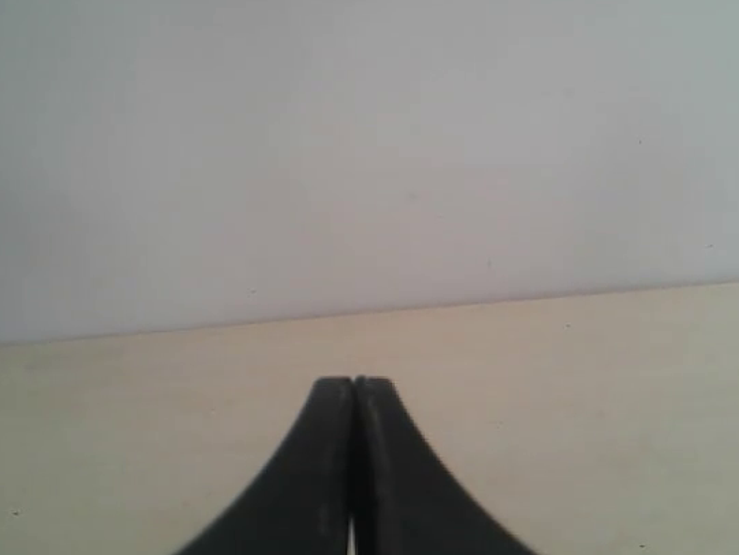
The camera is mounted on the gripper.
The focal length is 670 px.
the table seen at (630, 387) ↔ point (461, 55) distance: 33.6 cm
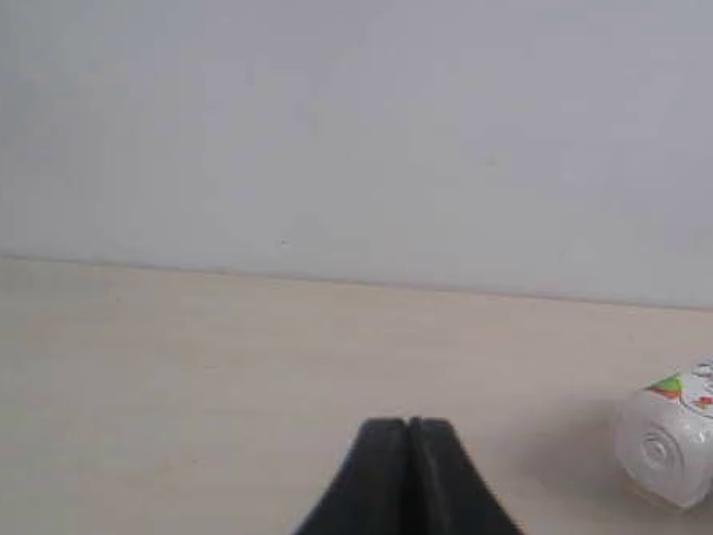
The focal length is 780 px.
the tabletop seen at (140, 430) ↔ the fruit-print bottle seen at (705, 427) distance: 33.5 cm
